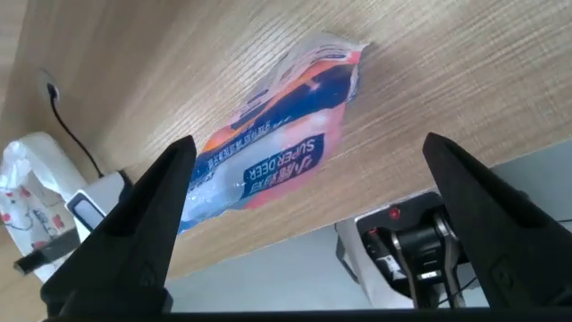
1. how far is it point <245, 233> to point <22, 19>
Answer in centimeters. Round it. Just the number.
42
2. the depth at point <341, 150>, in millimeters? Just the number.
255
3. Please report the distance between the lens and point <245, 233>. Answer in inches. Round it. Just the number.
14
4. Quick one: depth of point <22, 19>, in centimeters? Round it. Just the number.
39
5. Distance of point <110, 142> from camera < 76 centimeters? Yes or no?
yes
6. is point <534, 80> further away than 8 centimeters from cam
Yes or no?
yes
